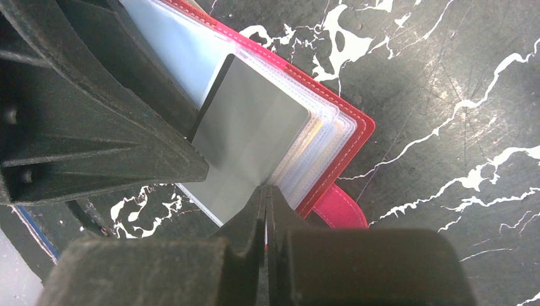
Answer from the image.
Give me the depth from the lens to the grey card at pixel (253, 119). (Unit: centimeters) 14.5 cm, roughly.
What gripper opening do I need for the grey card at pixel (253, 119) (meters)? I'd estimate 0.051 m.
